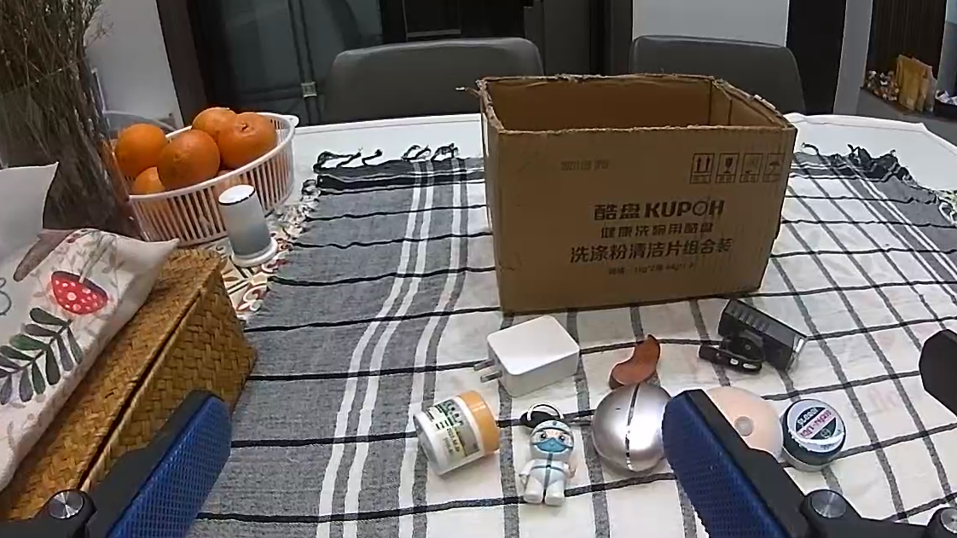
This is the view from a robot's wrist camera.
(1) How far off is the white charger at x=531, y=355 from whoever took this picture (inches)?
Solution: 13.4 in
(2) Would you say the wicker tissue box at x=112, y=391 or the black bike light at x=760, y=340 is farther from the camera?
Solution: The black bike light
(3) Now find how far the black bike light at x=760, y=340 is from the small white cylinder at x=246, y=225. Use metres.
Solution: 0.461 m
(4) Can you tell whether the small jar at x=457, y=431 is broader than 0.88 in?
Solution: Yes
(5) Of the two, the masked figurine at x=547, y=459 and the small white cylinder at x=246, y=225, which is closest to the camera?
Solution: The masked figurine
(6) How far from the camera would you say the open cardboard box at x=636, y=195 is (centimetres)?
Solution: 34.7 cm
